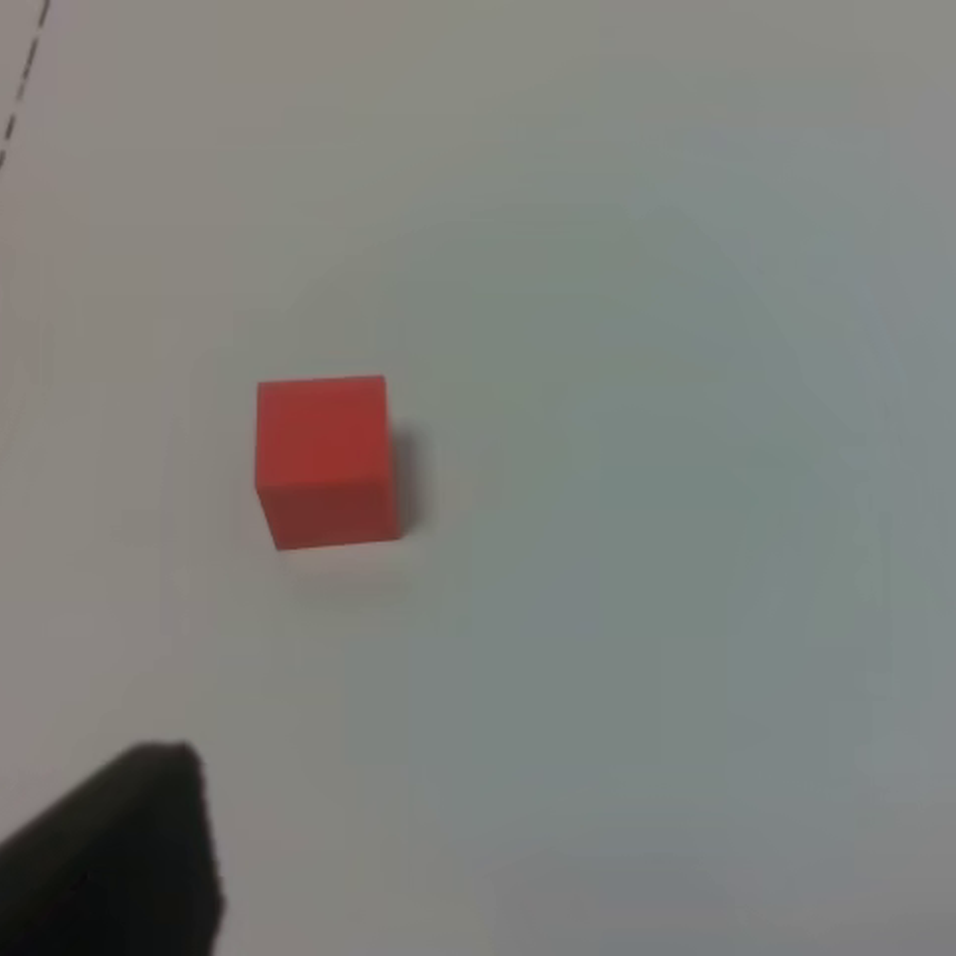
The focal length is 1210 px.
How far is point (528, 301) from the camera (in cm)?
47.1
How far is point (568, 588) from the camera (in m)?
0.40
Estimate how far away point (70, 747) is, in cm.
35.2
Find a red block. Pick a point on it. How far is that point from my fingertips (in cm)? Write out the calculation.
Where the fingertips would meet: at (628, 781), depth ≈ 12.0 cm
Red block: at (323, 453), depth ≈ 37.6 cm
Ahead = object depth - fingertip depth = 37.6 - 12.0 = 25.6 cm
Right of the fingertips ≈ -8.9 cm
Down from the fingertips ≈ -3.8 cm
Distance = sqrt(ahead^2 + right^2 + down^2) = sqrt(25.6^2 + (-8.9)^2 + (-3.8)^2) = 27.4 cm
